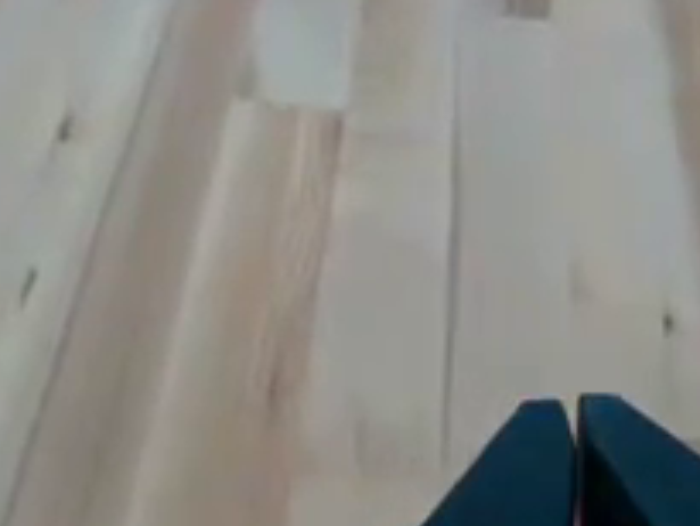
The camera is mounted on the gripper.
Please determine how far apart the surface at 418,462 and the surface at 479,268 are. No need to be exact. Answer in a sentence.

It comes to 9 cm.

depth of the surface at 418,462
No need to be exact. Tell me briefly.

Somewhere near 33 cm.

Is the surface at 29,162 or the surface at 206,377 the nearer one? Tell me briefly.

The surface at 206,377, by the look of it.

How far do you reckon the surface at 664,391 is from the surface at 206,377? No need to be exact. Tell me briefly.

roughly 15 cm

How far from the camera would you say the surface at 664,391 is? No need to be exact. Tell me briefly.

36 cm or so.

